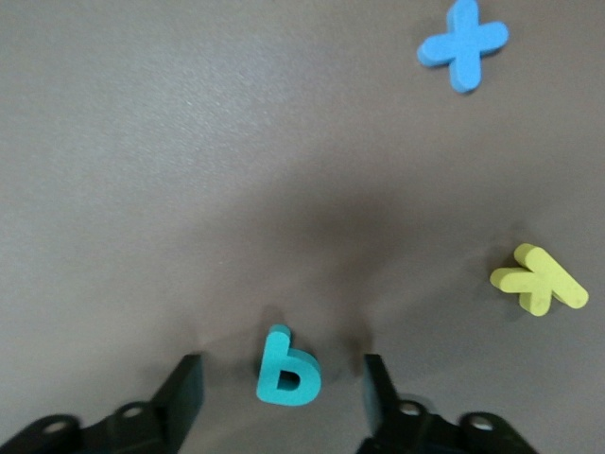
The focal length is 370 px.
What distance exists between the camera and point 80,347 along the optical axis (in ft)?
0.501

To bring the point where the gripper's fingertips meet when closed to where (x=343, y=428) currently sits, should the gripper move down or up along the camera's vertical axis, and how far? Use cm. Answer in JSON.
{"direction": "down", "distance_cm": 2.5}

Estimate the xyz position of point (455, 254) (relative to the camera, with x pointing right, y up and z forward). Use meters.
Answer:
(0.060, -0.010, 0.147)

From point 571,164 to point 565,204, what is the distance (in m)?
0.016

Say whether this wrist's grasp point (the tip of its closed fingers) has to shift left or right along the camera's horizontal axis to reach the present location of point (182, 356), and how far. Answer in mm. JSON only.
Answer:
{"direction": "left", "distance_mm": 41}

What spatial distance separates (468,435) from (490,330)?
0.066 m

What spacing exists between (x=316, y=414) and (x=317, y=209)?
9.0 cm

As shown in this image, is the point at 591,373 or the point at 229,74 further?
the point at 591,373

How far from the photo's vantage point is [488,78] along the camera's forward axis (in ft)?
0.445

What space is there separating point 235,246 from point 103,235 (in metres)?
0.053

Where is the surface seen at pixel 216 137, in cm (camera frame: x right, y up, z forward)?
(-3.4, 3.5, 13.8)

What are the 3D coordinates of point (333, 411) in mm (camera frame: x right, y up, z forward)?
(12, -79, 159)

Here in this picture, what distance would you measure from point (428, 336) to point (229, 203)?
0.099 meters

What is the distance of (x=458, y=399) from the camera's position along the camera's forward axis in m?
0.159

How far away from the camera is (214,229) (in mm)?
144

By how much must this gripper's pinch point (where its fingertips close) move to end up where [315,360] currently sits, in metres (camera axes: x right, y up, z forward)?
(0.014, 0.009, -0.013)

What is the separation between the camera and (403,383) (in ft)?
0.516

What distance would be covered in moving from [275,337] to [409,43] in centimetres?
12.3

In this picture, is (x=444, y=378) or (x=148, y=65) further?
(x=444, y=378)

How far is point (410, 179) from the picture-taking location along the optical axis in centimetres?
14.2

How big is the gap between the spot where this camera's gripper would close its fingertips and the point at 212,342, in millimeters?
35

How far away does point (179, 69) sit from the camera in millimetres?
134

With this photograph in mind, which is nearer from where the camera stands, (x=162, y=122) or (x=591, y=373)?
(x=162, y=122)

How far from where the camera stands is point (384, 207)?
144 mm

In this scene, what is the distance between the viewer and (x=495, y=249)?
0.147 metres
